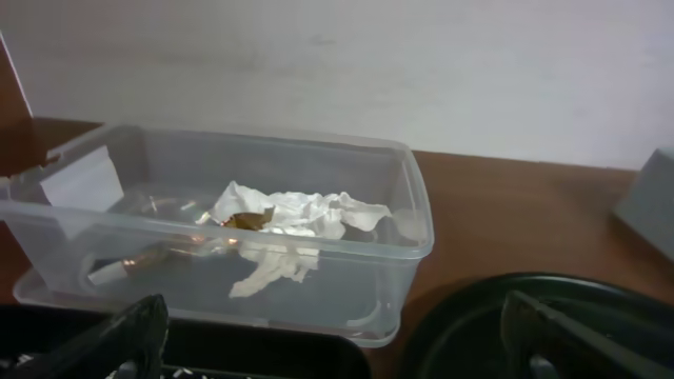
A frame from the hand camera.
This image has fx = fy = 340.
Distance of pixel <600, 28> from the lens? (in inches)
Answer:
The camera is 20.4 in from pixel <600, 28>.
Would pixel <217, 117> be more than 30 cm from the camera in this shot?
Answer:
Yes
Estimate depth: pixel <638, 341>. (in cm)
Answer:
Depth: 29.6 cm.
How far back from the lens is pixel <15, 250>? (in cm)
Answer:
That's 33.6 cm.
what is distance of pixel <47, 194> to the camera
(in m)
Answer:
The depth is 0.280 m.
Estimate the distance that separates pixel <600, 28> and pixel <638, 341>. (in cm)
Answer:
~46.3 cm
